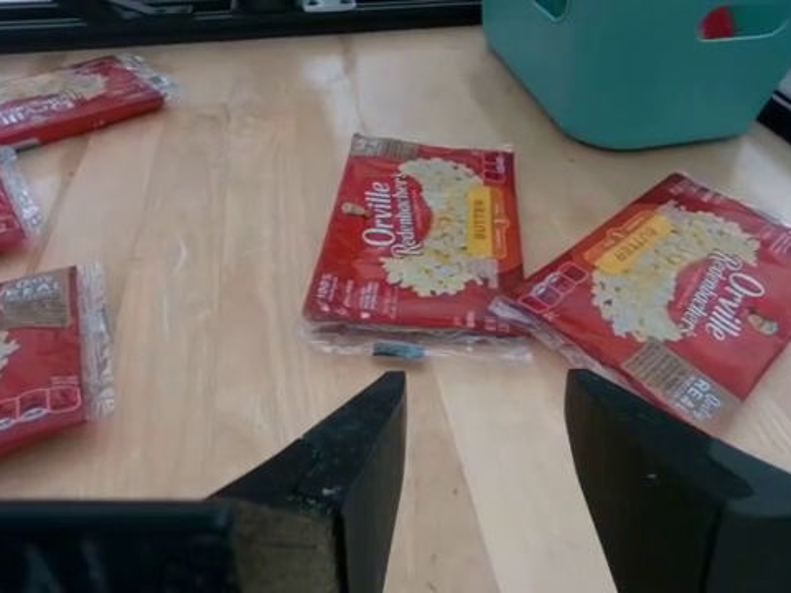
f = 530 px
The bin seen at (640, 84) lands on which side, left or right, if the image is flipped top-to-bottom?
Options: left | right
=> right
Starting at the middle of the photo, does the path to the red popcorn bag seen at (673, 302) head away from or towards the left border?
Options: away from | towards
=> away from
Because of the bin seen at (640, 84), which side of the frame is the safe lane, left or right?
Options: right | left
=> left
